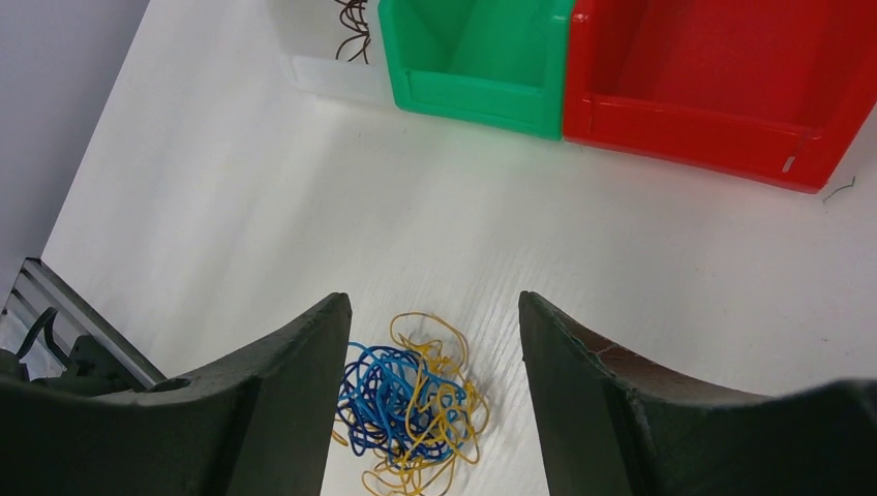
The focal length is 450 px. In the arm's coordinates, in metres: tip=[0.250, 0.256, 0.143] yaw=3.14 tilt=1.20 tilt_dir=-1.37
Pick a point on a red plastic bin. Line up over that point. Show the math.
Red plastic bin: pixel (720, 85)
Going straight down, the gripper lands at: (538, 329)
Gap right in the image ≈ 0.111 m
Gap up in the image ≈ 0.127 m
Image right, in the arm's axes = (cos(yaw), sin(yaw)) = (cos(3.14), sin(3.14)) = (-1.000, 0.002)
Image up, in the arm's axes = (-sin(yaw), cos(yaw)) = (-0.002, -1.000)
Move = gap right × image right + gap up × image up = 0.111 × (-1.000, 0.002) + 0.127 × (-0.002, -1.000) = (-0.111, -0.127) m
Goal = tip + move = (0.250, 0.256) + (-0.111, -0.127) = (0.139, 0.129) m
Distance to move = √((-0.111)² + (-0.127)²) = 0.169 m
Already lined up (within 0.02 m)? 0.169 ≥ 0.02, so no
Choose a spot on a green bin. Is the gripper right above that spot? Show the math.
Green bin: pixel (476, 51)
Going straight down, the gripper lands at: (538, 329)
Gap right in the image ≈ -0.030 m
Gap up in the image ≈ 0.200 m
Image right, in the arm's axes = (cos(yaw), sin(yaw)) = (cos(3.14), sin(3.14)) = (-1.000, 0.002)
Image up, in the arm's axes = (-sin(yaw), cos(yaw)) = (-0.002, -1.000)
Move = gap right × image right + gap up × image up = -0.030 × (-1.000, 0.002) + 0.200 × (-0.002, -1.000) = (0.030, -0.200) m
Goal = tip + move = (0.250, 0.256) + (0.030, -0.200) = (0.280, 0.056) m
Distance to move = √(0.030² + (-0.200)²) = 0.202 m
Lined up (within 0.02 m)? 0.202 ≥ 0.02, so no
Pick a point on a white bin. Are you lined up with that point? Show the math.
White bin: pixel (308, 31)
Going straight down, the gripper lands at: (538, 329)
Gap right in the image ≈ -0.157 m
Gap up in the image ≈ 0.238 m
Image right, in the arm's axes = (cos(yaw), sin(yaw)) = (cos(3.14), sin(3.14)) = (-1.000, 0.002)
Image up, in the arm's axes = (-sin(yaw), cos(yaw)) = (-0.002, -1.000)
Move = gap right × image right + gap up × image up = -0.157 × (-1.000, 0.002) + 0.238 × (-0.002, -1.000) = (0.157, -0.238) m
Goal = tip + move = (0.250, 0.256) + (0.157, -0.238) = (0.407, 0.018) m
Distance to move = √(0.157² + (-0.238)²) = 0.285 m
Lined up (within 0.02 m)? 0.285 ≥ 0.02, so no
